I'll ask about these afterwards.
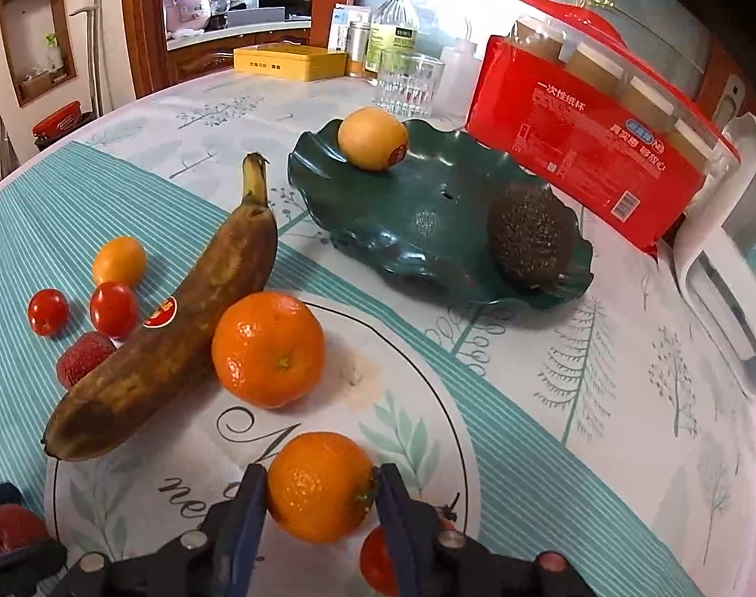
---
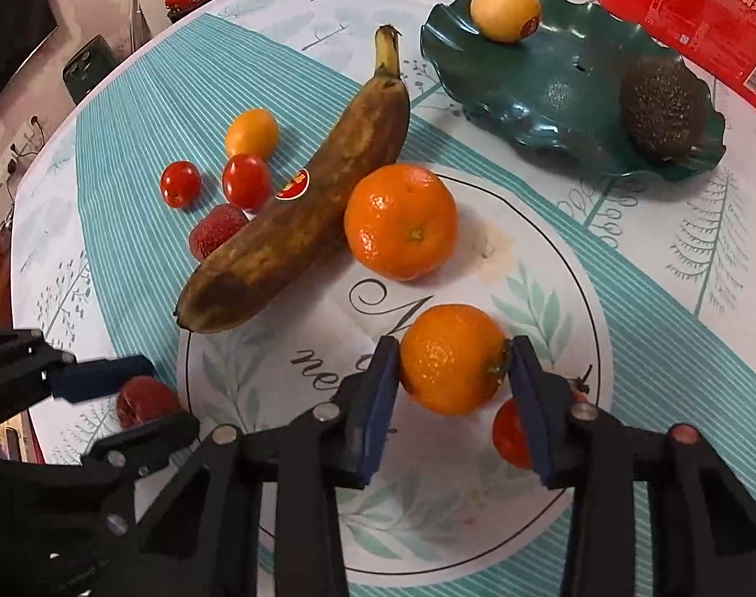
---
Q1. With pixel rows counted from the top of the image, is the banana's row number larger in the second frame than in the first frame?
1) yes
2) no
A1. 2)

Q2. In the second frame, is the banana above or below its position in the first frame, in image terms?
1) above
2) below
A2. 1)

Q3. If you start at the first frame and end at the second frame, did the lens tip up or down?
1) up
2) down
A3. 2)

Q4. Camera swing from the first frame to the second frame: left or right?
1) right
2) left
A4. 2)

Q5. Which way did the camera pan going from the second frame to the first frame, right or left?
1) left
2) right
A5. 2)

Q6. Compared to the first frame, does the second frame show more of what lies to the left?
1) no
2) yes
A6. 2)

